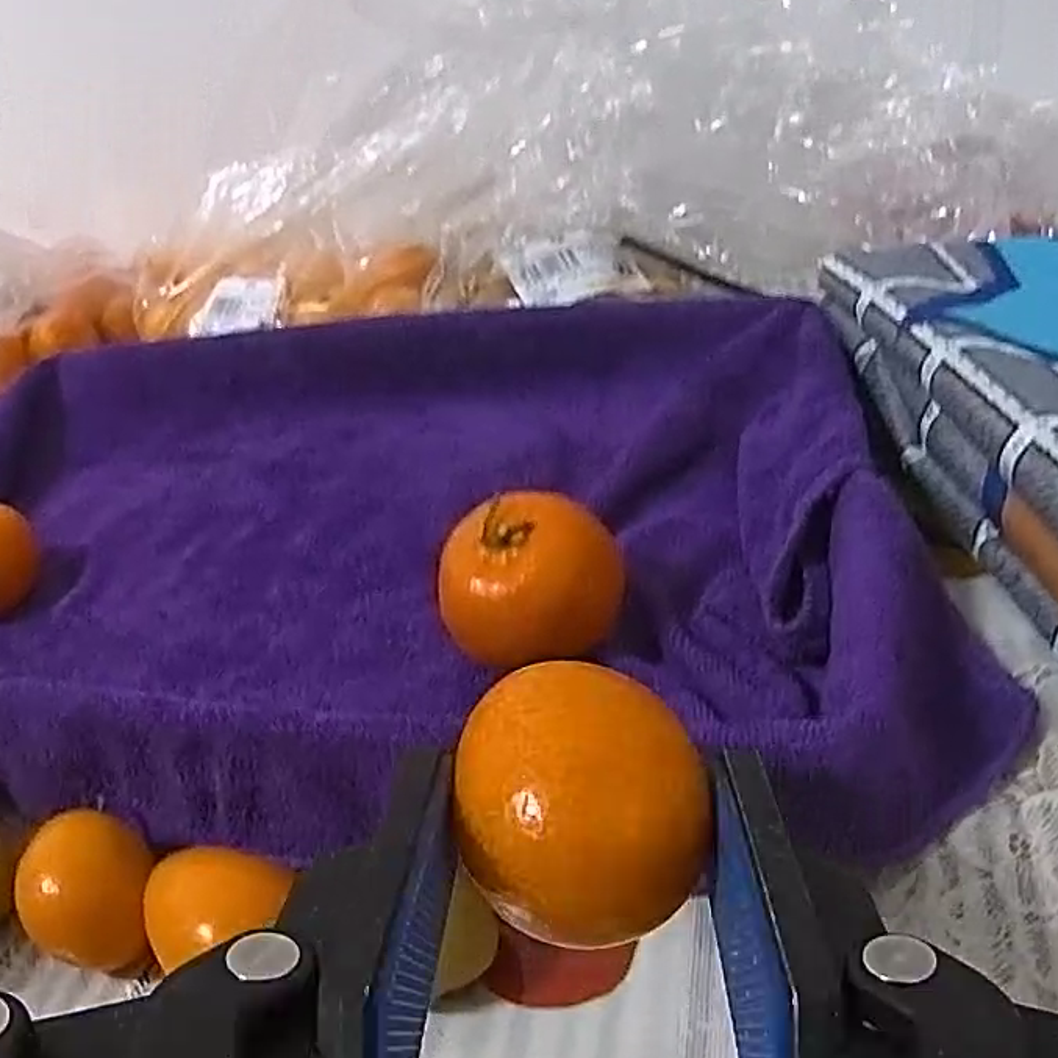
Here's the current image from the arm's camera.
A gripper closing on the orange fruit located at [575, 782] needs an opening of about 29 mm.
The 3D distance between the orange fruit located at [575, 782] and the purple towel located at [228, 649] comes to 175 mm.
